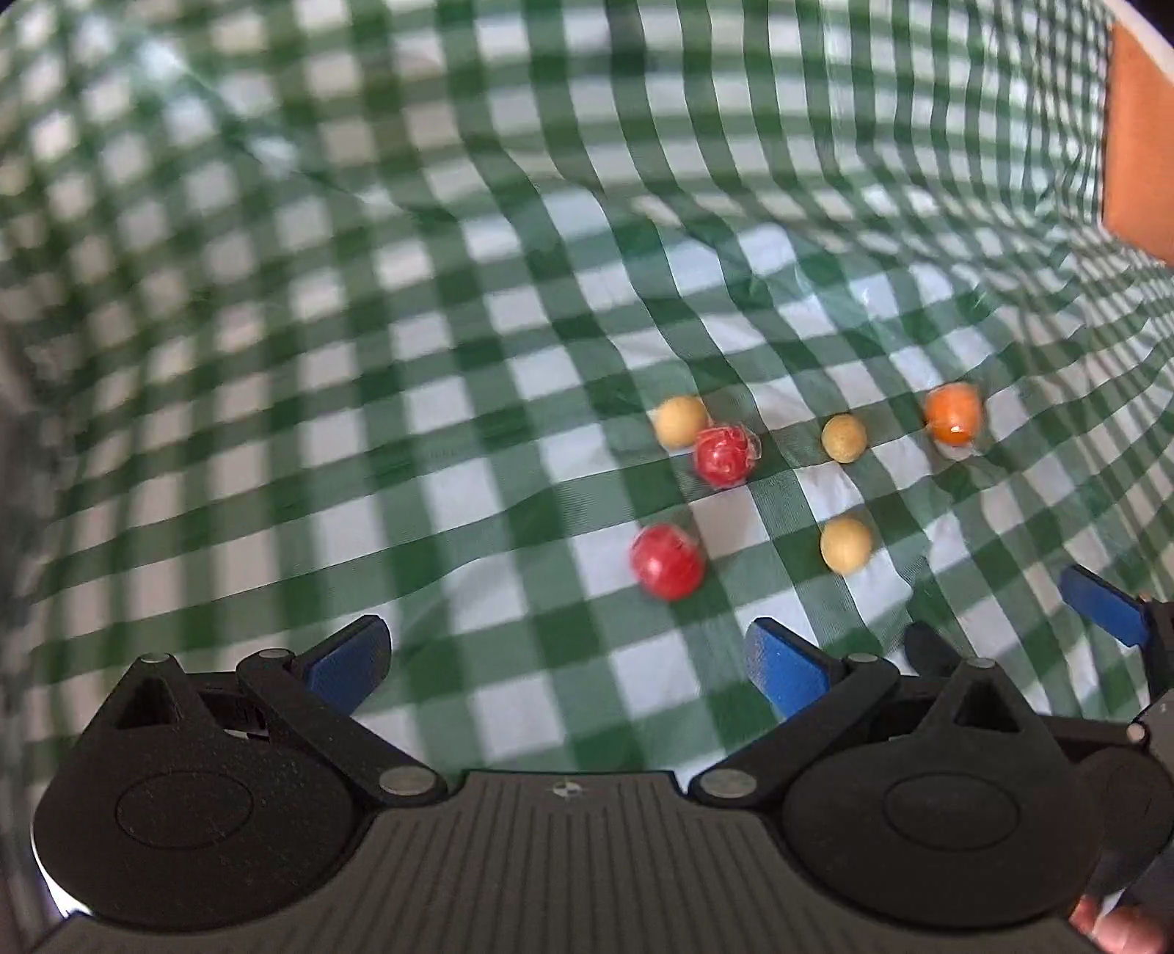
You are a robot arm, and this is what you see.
(1) In photo terms, if a rope tied to the green checked cloth at 356,289 is pulled rightwards, does the green checked cloth at 356,289 move toward the centre or away from the centre?
A) away from the centre
B) toward the centre
Solution: B
(2) Suppose the image is cut down the middle and the two halves trade places. Would the part of the green checked cloth at 356,289 then sit in the right-hand half?
A) yes
B) no
Solution: A
(3) Which direction, right or left in the image, do you nudge the orange fruit at 952,405 to move it nearer the red fruit at 666,558?
A) right
B) left
Solution: B
(4) If the box drawn around the orange fruit at 952,405 is expanded until it covers the red fruit at 666,558 too, which vertical edge of the box stays where it was, the right or left one?
A) right
B) left
Solution: A
